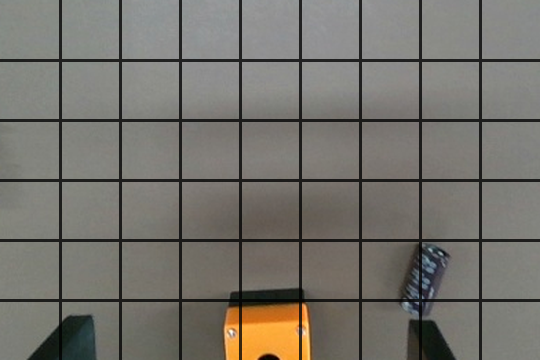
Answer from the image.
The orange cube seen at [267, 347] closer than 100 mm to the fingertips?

No.

